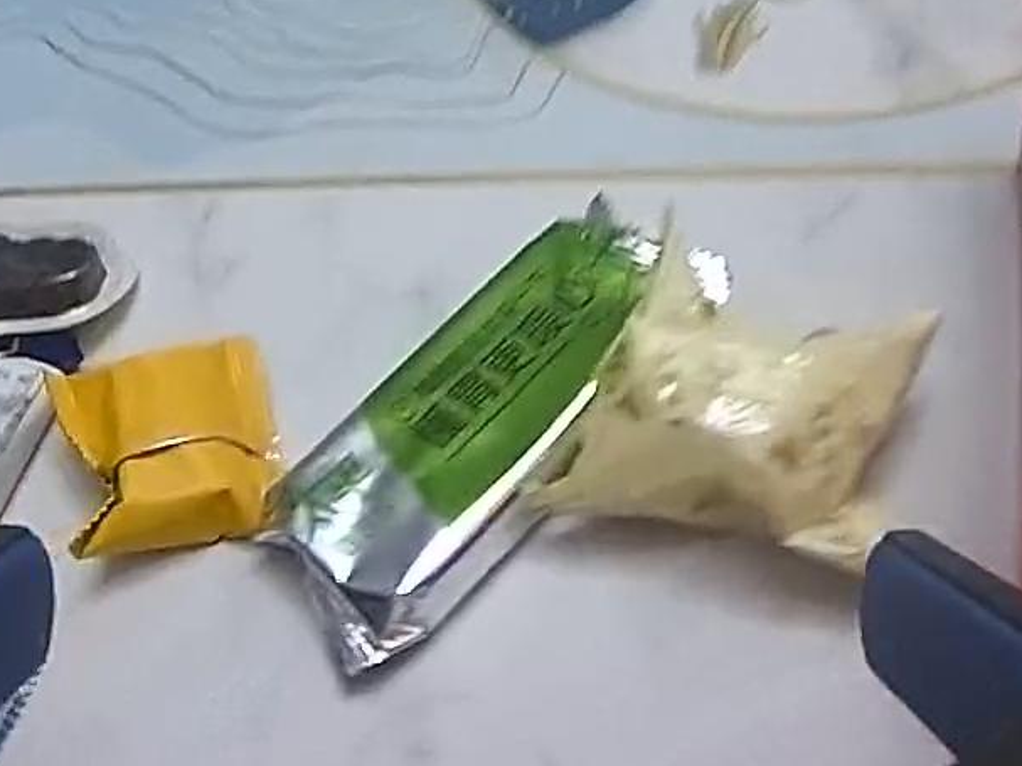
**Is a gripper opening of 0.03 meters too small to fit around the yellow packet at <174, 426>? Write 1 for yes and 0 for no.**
1

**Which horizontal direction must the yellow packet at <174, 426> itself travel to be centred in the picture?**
right

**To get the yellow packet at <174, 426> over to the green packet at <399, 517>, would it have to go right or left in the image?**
right

